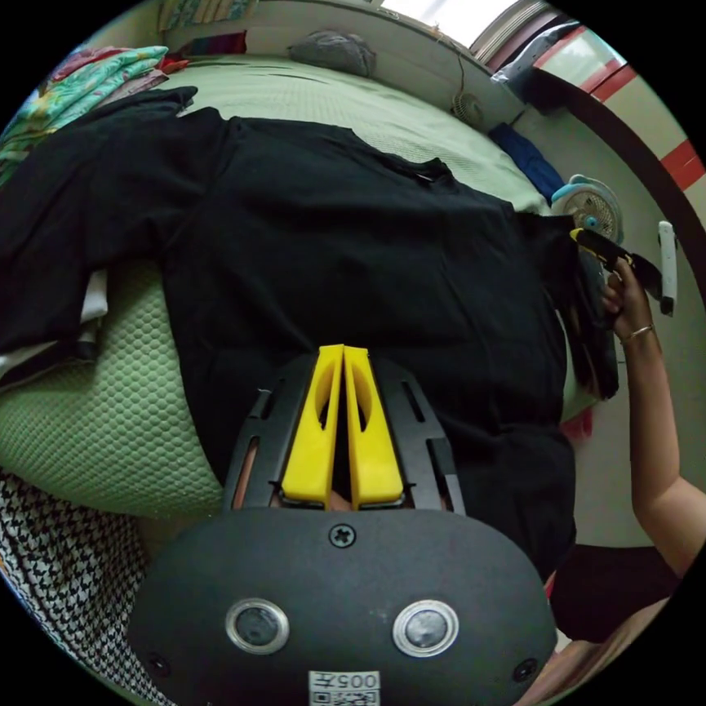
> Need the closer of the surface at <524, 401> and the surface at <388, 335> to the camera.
the surface at <388, 335>
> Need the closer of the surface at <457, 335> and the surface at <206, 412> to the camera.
the surface at <206, 412>
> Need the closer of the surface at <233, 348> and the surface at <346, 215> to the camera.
the surface at <233, 348>
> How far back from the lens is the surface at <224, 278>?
154mm
